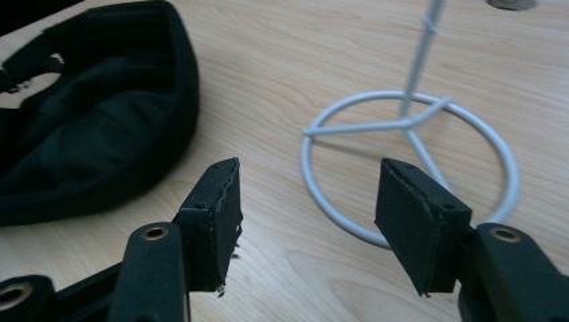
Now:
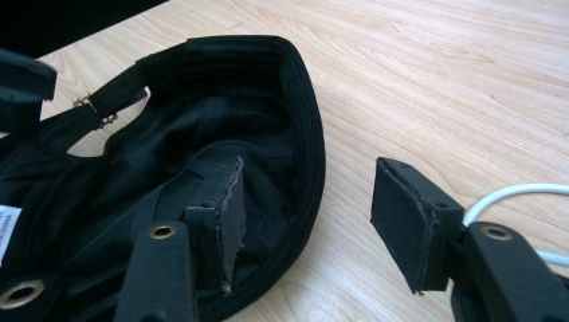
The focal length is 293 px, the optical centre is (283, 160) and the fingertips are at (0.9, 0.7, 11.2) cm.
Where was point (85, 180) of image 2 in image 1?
[2, 127]
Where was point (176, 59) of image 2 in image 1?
[80, 27]
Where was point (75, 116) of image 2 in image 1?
out of view
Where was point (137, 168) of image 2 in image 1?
[48, 115]
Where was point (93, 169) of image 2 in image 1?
[9, 120]
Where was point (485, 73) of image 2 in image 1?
[351, 26]
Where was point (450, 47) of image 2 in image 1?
[328, 11]
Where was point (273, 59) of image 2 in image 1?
[161, 20]
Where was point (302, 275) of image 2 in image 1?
[188, 176]
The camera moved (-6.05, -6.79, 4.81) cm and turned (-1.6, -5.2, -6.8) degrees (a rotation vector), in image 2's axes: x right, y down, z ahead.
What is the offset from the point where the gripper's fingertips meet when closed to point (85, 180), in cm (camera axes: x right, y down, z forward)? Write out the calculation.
Match in image 1: (2, 127)
Lens distortion: small
Corrected for the turn = (2, 127) rotated by (1.6, 5.2, 6.8) degrees = (54, 92)
Shift in y = 92 − 180 = -88 px
Pixels from centre = 92 − 160 = -68 px
Depth = (focal length × move down − pixels from centre × move ahead) ÷ shift = (293 × (-6.79) − (-68) × 4.81) ÷ (-88) = (-1989.47 − (-327.08)) ÷ (-88) = -1662.39 ÷ (-88) = 18.9 cm
Right of the camera ≈ -13.0 cm
Down from the camera ≈ 1.3 cm
Offset = (right, down, depth) − fingertips = (-13.0, 1.3, 18.9) − (0.9, 0.7, 11.2) = (-13.9, 0.6, 7.7) cm
Between the fingers? no
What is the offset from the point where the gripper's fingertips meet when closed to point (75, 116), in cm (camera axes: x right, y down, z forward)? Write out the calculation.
Match in image 1: out of view, so can't triangulate
Estimated depth ≈ 19.7 cm
Right of the camera ≈ -14.2 cm
Down from the camera ≈ -3.0 cm
Offset = (right, down, depth) − fingertips = (-14.2, -3.0, 19.7) − (0.9, 0.7, 11.2) = (-15.1, -3.7, 8.5) cm
Between the fingers? no
